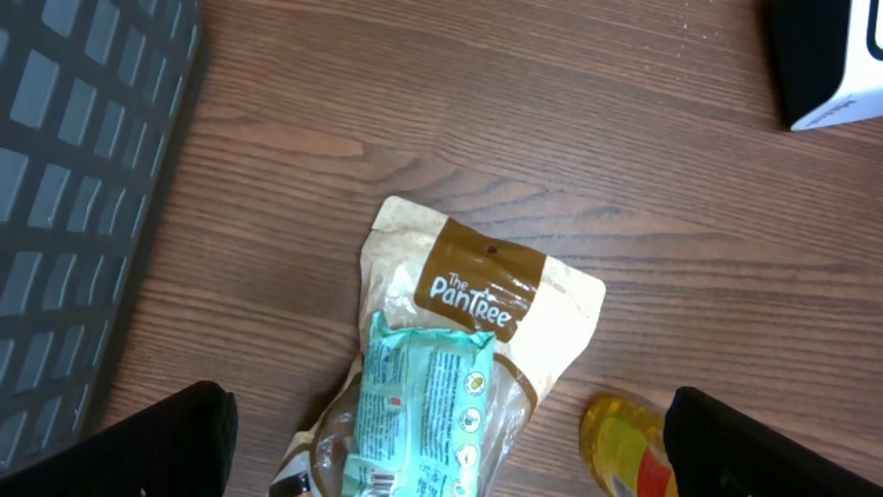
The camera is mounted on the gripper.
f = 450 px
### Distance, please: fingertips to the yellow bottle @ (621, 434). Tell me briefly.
Distance from the claw tips to the yellow bottle @ (621, 434) is estimated at 0.210 metres.

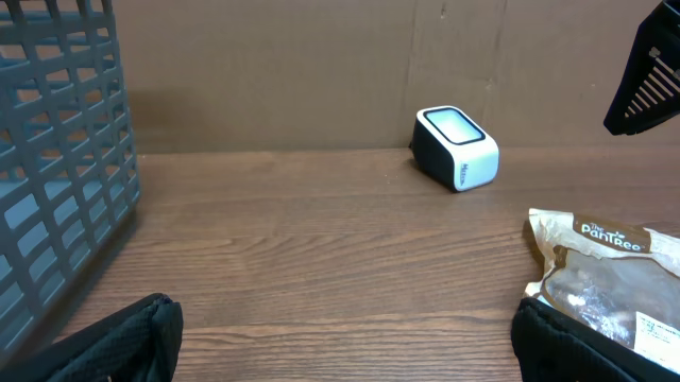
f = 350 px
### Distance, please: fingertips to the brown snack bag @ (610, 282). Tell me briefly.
Distance from the claw tips to the brown snack bag @ (610, 282) is estimated at 0.299 metres.

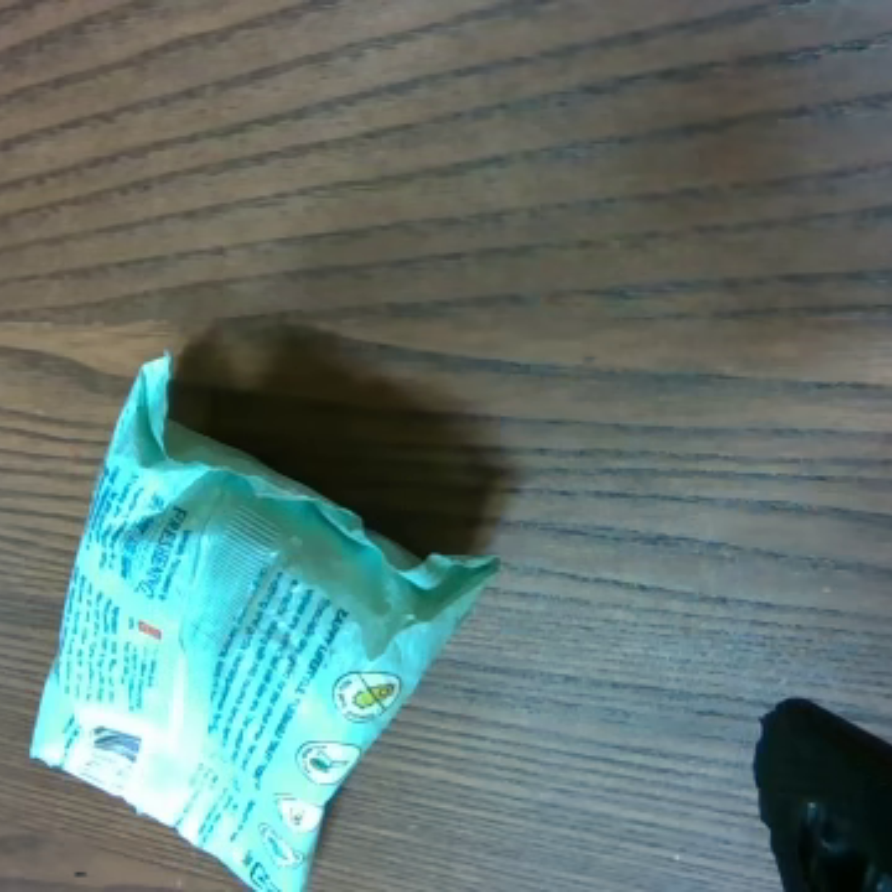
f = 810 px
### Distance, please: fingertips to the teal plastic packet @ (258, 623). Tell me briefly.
Distance from the claw tips to the teal plastic packet @ (258, 623) is estimated at 0.051 metres.

